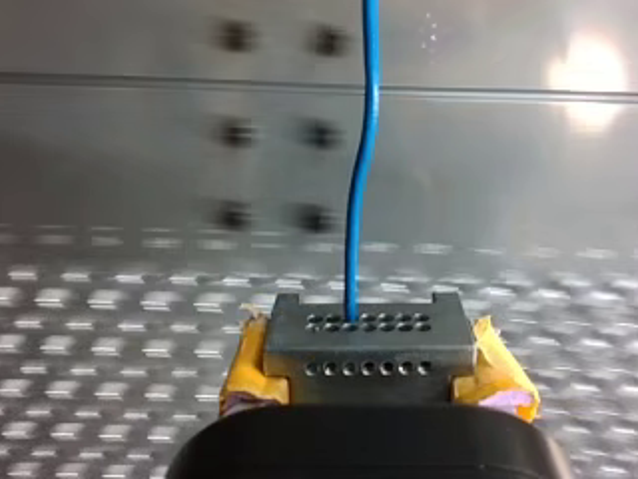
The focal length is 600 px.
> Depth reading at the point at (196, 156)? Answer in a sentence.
Looking through the camera, the point at (196, 156) is about 21.3 centimetres away.
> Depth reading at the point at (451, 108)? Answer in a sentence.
Looking through the camera, the point at (451, 108) is about 20.1 centimetres away.
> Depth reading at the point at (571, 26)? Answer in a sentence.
Looking through the camera, the point at (571, 26) is about 19.1 centimetres away.
